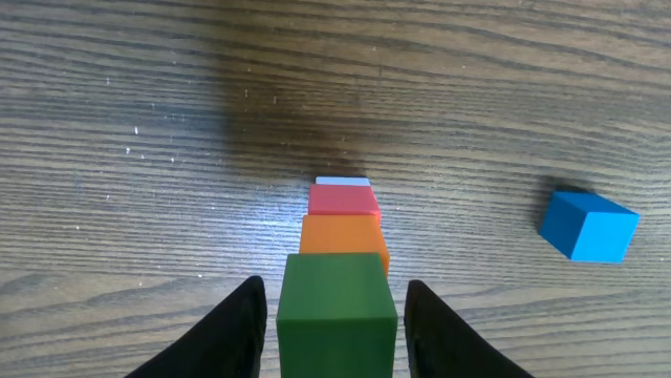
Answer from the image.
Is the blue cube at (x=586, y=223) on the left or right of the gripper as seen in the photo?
right
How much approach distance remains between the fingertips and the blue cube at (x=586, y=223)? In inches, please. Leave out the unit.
2.3
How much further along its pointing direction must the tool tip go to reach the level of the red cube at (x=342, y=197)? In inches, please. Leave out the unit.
1.7
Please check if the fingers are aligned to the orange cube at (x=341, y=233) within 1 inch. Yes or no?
Yes.
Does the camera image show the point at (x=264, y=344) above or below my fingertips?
Below.
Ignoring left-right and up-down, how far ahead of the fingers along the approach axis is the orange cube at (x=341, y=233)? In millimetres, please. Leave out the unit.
13
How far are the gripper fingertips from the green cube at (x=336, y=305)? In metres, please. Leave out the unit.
0.025
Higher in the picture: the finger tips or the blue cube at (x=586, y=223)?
The blue cube at (x=586, y=223).
